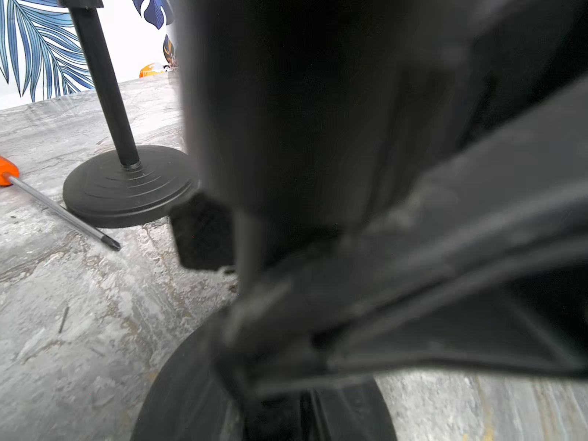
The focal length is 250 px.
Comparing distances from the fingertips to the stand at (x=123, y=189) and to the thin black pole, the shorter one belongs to the stand.
